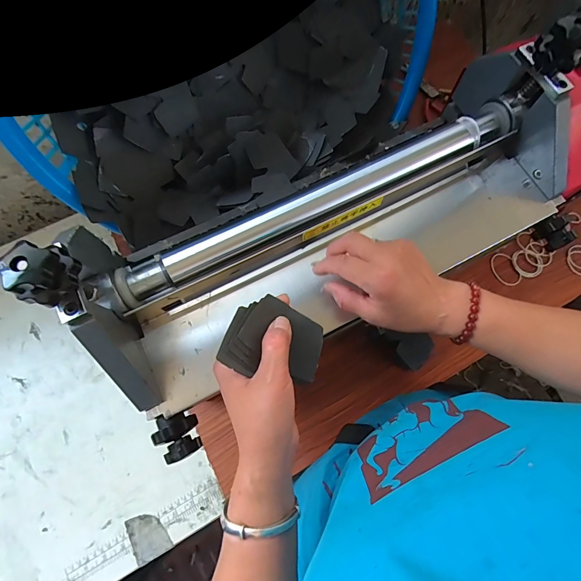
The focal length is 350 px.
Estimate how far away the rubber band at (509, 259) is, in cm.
61.7
